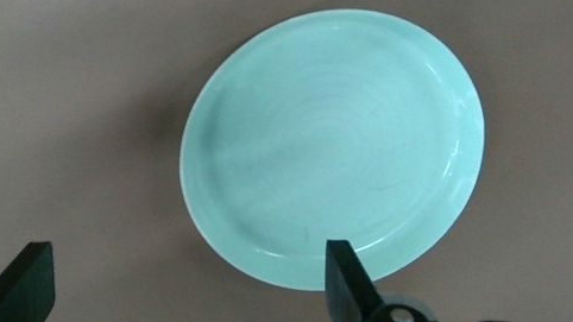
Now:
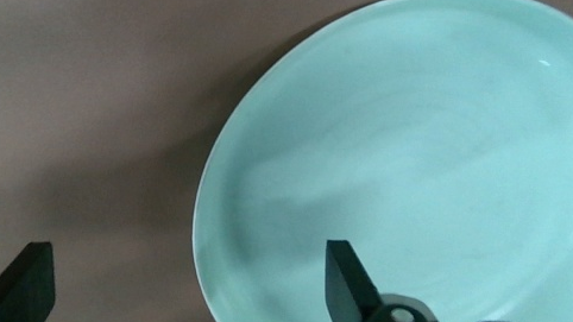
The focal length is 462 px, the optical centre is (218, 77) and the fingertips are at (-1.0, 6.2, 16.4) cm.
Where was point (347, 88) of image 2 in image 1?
[280, 74]
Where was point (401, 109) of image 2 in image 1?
[318, 87]
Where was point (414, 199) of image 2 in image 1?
[333, 149]
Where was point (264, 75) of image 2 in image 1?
[221, 66]
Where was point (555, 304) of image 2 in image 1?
[435, 220]
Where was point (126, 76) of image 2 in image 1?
[134, 68]
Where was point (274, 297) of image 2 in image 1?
[244, 223]
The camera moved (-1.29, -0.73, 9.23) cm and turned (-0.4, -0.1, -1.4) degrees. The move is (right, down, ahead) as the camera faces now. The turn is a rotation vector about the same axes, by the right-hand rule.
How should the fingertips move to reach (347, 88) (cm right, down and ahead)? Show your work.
Match in image 1: (280, 74)
Lens distortion: small
Without the rotation = (280, 74) rotated by (0.4, 0.1, 1.4) degrees = (281, 72)
Disparity in x = 281 - 347 = -66 px
Pixels from centre = 281 - 218 = 63 px
Depth = (focal length * move right - pixels from centre * move ahead) / disparity = (462 * (-1.29) - 63 * 9.23) / (-66) = (-595.98 - 581.49) / (-66) = -1177.47 / (-66) = 17.8 cm
Right of the camera = (x - centre x) * depth / focal length = (347 - 218) * 17.8 / 462 = 5.0 cm
Down from the camera = (y - centre y) * depth / focal length = (88 - 77) * 17.8 / 462 = 0.4 cm
Offset = (right, down, depth) - fingertips = (5.0, 0.4, 17.8) - (-1.0, 6.2, 16.4) = (6.0, -5.8, 1.4) cm
Between the fingers? no
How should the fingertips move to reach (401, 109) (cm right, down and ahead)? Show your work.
Match in image 1: (318, 87)
Lens distortion: small
Without the rotation = (318, 87) rotated by (0.4, 0.1, 1.4) degrees = (319, 86)
Disparity in x = 319 - 401 = -82 px
Pixels from centre = 319 - 218 = 101 px
Depth = (focal length * move right - pixels from centre * move ahead) / disparity = (462 * (-1.29) - 101 * 9.23) / (-82) = (-595.98 - 932.23) / (-82) = -1528.21 / (-82) = 18.6 cm
Right of the camera = (x - centre x) * depth / focal length = (401 - 218) * 18.6 / 462 = 7.4 cm
Down from the camera = (y - centre y) * depth / focal length = (109 - 77) * 18.6 / 462 = 1.3 cm
Offset = (right, down, depth) - fingertips = (7.4, 1.3, 18.6) - (-1.0, 6.2, 16.4) = (8.4, -4.9, 2.2) cm
Between the fingers? no
